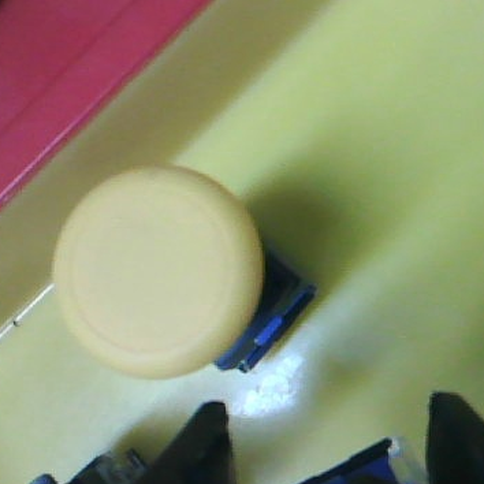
Width across the smooth yellow plastic button at (157, 263), please. I need it in millimeters. Format: JSON
Answer:
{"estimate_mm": 38}
Please tell me the depth of the smooth yellow plastic button at (157, 263) as seen from the camera. I need it in millimeters. Format: JSON
Answer:
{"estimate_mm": 121}
